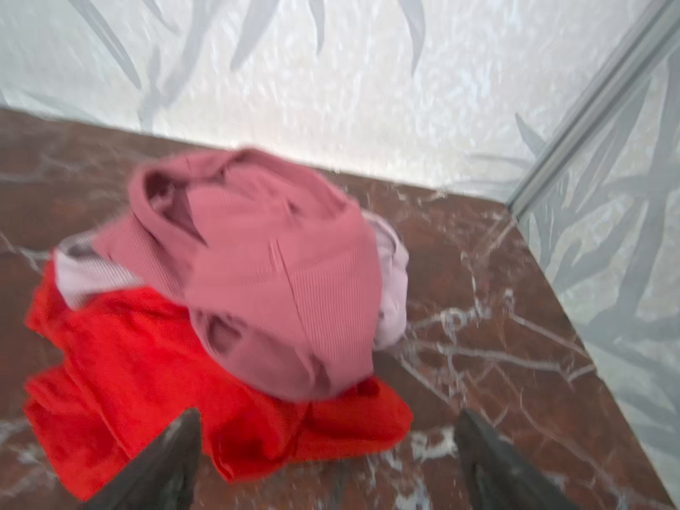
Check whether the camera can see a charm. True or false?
False.
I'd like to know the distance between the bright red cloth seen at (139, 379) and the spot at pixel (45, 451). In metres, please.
That's roughly 0.074 meters.
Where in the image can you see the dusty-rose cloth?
(271, 273)
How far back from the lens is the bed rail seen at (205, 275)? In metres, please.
I can't spot any bed rail.
